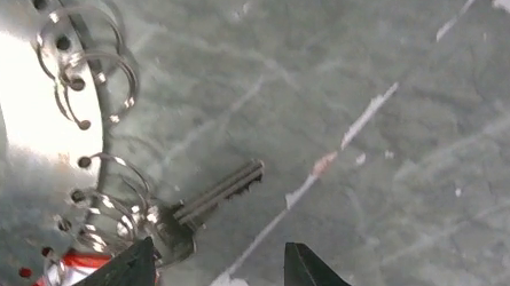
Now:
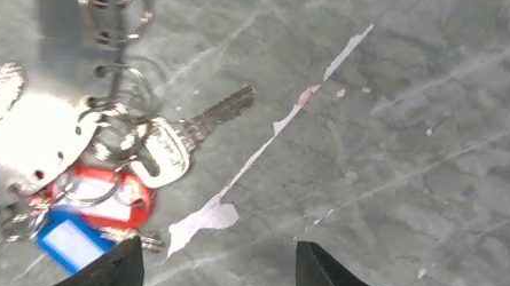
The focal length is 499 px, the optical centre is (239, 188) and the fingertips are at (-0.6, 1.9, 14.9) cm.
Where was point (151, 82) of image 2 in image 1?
[143, 163]
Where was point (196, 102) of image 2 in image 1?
[197, 181]
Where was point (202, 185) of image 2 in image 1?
[208, 264]
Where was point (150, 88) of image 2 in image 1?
[143, 172]
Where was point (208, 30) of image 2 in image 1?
[205, 102]
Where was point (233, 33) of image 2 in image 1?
[235, 104]
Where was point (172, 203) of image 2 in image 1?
[177, 283]
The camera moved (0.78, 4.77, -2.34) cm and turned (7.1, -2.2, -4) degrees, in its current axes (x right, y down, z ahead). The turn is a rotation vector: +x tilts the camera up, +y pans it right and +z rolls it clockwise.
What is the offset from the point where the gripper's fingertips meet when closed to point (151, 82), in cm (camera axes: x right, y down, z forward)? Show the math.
In image 1: (143, 163)
Lens distortion: small
Corrected for the turn = (143, 163) rotated by (-7.1, 2.2, 4) degrees = (162, 219)
Parallax in y = 219 - 82 = 137 px
Pixels from centre = 219 - 188 = 31 px
Depth = (focal length * move down - pixels from centre * move ahead) / parallax = (499 * 4.77 - 31 * (-2.34)) / 137 = (2380.23 - (-72.54)) / 137 = 2452.77 / 137 = 17.9 cm
Right of the camera = (x - centre x) * depth / focal length = (151 - 239) * 17.9 / 499 = -3.2 cm
Down from the camera = (y - centre y) * depth / focal length = (82 - 188) * 17.9 / 499 = -3.8 cm
Offset = (right, down, depth) - fingertips = (-3.2, -3.8, 17.9) - (-0.6, 1.9, 14.9) = (-2.6, -5.7, 3.0) cm
Between the fingers? no
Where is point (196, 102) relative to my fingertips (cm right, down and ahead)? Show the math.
In image 1: (197, 181)
Lens distortion: small
Corrected for the turn = (197, 181) rotated by (-7.1, 2.2, 4) degrees = (214, 241)
Parallax in y = 241 - 102 = 139 px
Pixels from centre = 241 - 188 = 53 px
Depth = (focal length * move down - pixels from centre * move ahead) / parallax = (499 * 4.77 - 53 * (-2.34)) / 139 = (2380.23 - (-124.02)) / 139 = 2504.25 / 139 = 18.0 cm
Right of the camera = (x - centre x) * depth / focal length = (196 - 239) * 18.0 / 499 = -1.6 cm
Down from the camera = (y - centre y) * depth / focal length = (102 - 188) * 18.0 / 499 = -3.1 cm
Offset = (right, down, depth) - fingertips = (-1.6, -3.1, 18.0) - (-0.6, 1.9, 14.9) = (-1.0, -5.0, 3.1) cm
Between the fingers? no
